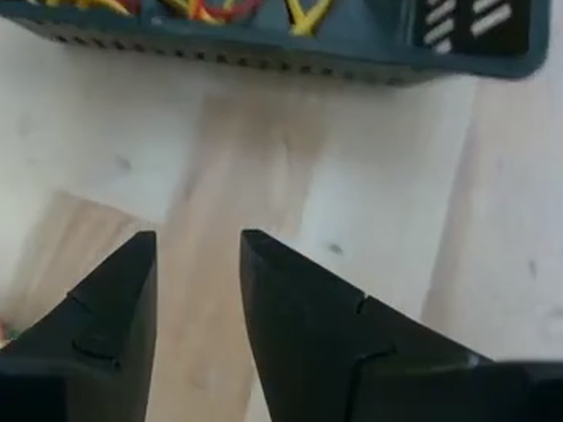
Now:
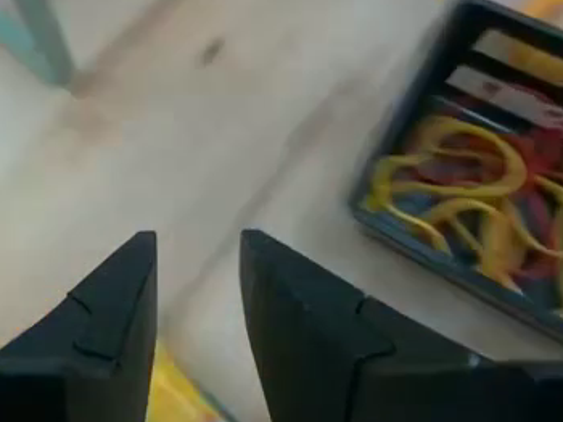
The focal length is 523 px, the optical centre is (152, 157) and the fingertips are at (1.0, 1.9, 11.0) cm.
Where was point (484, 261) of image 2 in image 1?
[192, 10]
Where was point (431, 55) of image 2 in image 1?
out of view
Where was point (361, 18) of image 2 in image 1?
out of view
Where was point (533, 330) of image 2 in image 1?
[291, 75]
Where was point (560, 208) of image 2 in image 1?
out of view
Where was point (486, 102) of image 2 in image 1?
out of view
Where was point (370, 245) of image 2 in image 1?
[72, 48]
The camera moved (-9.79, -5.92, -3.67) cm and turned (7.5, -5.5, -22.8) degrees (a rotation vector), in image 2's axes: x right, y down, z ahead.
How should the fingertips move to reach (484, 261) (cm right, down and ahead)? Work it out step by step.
Match in image 1: (192, 10)
Lens distortion: small
Without the rotation = (192, 10) rotated by (-7.5, 5.5, 22.8) degrees = (281, 114)
Parallax in x = 281 − 484 = -203 px
Pixels from centre = 281 − 152 = 129 px
Depth = (focal length × move right − pixels from centre × move ahead) / parallax = (523 × (-9.79) − 129 × (-3.67)) / (-203) = (-5120.17 − (-473.43)) / (-203) = -4646.74 / (-203) = 22.9 cm
Right of the camera ≈ 14.8 cm
Down from the camera ≈ 4.6 cm
From the fingertips = (right, down, depth) − fingertips = (14.8, 4.6, 22.9) − (1.0, 1.9, 11.0) = (13.8, 2.7, 11.9) cm
Would closing now pinch that exact spot? no
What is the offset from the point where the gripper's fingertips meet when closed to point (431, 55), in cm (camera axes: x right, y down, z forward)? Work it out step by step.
Match in image 1: out of view, so can't triangulate
Depth ≈ 21.1 cm
Right of the camera ≈ 11.4 cm
Down from the camera ≈ -4.2 cm
From the fingertips = (right, down, depth) − fingertips = (11.4, -4.2, 21.1) − (1.0, 1.9, 11.0) = (10.4, -6.1, 10.1) cm
Would closing now pinch that exact spot? no
